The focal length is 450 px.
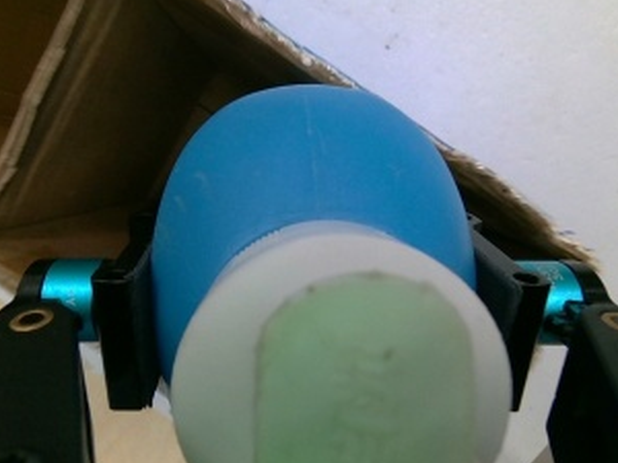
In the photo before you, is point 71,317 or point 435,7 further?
point 435,7

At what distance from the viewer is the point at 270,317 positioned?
6.0cm

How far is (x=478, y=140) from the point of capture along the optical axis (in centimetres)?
27.5

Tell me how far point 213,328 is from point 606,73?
293 millimetres

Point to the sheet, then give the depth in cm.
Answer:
[542,93], 27.1 cm

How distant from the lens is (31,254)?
0.425 ft

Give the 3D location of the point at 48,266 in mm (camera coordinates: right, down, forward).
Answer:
(-52, 7, 84)

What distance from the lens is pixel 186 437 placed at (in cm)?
6.1

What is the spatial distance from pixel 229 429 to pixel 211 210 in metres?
0.039

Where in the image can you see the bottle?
[307,235]

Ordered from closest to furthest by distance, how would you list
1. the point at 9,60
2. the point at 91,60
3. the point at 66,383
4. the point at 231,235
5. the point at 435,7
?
the point at 66,383 → the point at 231,235 → the point at 91,60 → the point at 9,60 → the point at 435,7

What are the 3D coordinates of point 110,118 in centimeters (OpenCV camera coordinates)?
(-7.4, -4.2, 15.9)

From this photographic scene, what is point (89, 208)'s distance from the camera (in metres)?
0.188

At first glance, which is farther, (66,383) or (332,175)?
(332,175)

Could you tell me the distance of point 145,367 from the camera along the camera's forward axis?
0.278 ft

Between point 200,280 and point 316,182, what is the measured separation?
28mm

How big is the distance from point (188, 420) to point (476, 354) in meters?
0.041

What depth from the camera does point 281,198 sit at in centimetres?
8.0

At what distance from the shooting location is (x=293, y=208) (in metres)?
0.079
